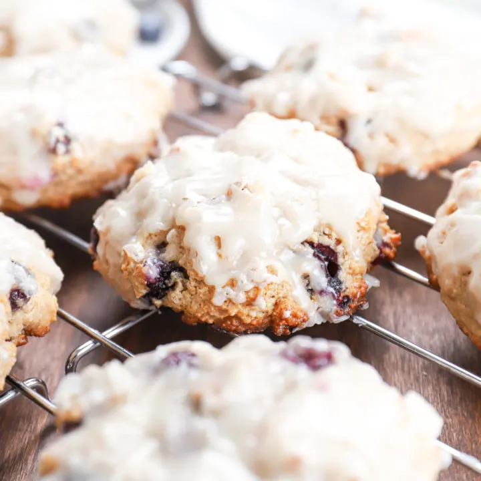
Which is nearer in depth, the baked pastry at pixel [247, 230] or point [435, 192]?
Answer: The baked pastry at pixel [247, 230].
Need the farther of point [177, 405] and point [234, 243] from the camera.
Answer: Point [234, 243].
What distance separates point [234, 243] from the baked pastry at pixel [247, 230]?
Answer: Around 4 millimeters.
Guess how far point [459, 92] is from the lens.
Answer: Around 291 millimeters.
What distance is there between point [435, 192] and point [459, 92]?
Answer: Around 34 millimeters.
